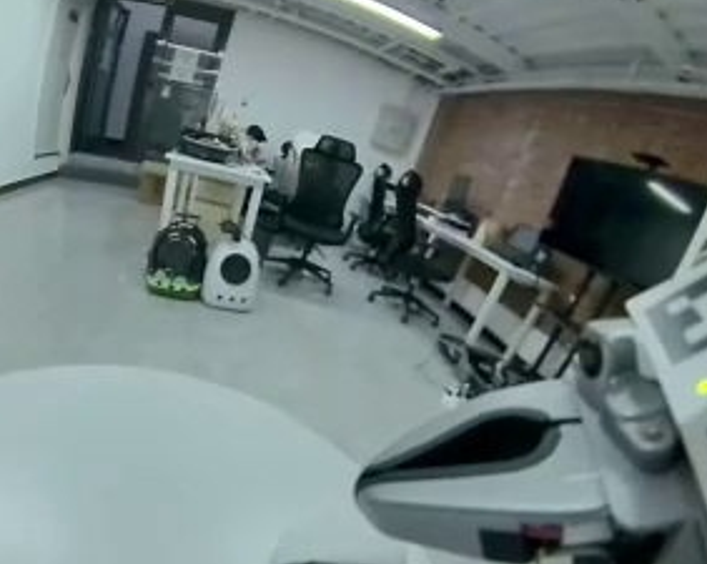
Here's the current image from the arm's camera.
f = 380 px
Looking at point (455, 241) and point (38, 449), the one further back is point (455, 241).
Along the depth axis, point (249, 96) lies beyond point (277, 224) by 5.9 feet.
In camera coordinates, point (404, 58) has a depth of 15.6 feet.
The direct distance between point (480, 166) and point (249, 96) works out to 9.4 feet.
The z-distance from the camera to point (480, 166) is 14.0 feet.
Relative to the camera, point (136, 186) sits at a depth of 14.3 feet.
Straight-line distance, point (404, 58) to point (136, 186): 12.1 feet.
